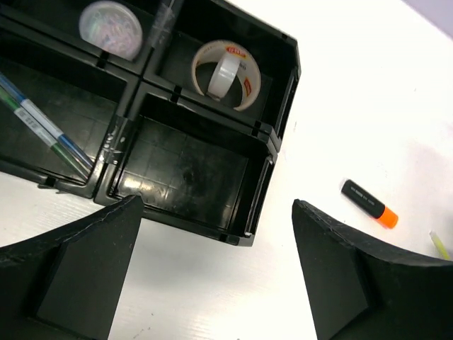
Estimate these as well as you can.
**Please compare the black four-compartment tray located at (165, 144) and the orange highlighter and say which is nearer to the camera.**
The black four-compartment tray is nearer the lens.

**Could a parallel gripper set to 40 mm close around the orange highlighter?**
Yes

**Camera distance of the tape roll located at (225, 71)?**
Close to 315 mm.

